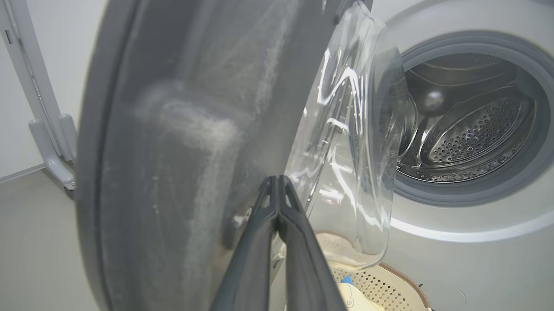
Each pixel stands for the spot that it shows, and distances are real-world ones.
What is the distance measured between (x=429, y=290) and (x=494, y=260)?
0.17 m

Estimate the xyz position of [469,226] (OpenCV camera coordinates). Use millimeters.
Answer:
(399, 157, 422)

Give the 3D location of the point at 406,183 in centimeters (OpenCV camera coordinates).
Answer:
(29.0, 7.4, 46.7)

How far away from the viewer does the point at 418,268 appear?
0.50m

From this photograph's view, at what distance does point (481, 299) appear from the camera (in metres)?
0.44

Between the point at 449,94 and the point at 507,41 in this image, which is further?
the point at 449,94

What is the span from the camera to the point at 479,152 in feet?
1.29

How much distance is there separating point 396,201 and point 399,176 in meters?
0.07

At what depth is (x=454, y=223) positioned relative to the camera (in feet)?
1.43

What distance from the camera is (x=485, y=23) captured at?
0.30 metres

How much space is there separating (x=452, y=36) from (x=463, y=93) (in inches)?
4.26

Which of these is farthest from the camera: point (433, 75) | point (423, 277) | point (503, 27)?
point (423, 277)

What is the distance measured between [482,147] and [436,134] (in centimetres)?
7.9

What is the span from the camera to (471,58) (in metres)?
0.33

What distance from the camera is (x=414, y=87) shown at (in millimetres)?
405

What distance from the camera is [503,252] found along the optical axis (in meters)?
0.39

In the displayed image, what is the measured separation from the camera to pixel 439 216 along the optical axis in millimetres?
449

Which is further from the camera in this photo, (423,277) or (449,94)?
(423,277)

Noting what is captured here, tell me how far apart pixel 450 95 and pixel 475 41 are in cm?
10.0

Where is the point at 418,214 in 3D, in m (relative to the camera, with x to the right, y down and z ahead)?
(0.321, 0.145, 0.471)

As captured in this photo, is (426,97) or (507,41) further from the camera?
(426,97)

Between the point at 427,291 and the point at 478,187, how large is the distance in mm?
298

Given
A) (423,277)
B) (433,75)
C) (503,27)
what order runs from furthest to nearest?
1. (423,277)
2. (433,75)
3. (503,27)
